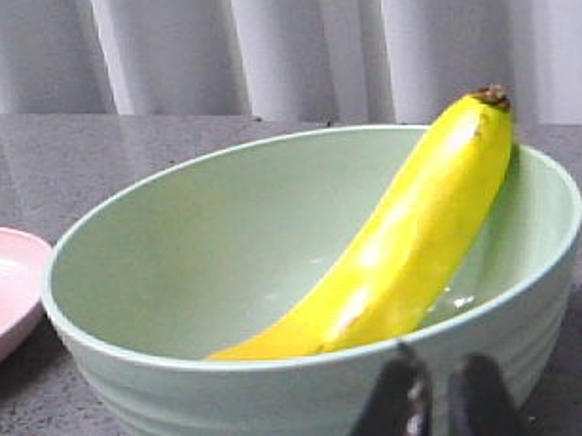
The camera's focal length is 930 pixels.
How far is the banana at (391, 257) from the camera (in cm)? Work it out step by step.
Actual size ≈ 4.3 cm
Edge pixels: (361, 228), (436, 300)
Apparent size = √((436 − 361)² + (300 − 228)²) = 104 px
Distance = focal length × actual size ÷ apparent size = 930 × 4.3 ÷ 104 = 38.5 cm
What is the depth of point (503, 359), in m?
0.29
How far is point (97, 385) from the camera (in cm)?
29.0
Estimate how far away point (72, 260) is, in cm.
35.1
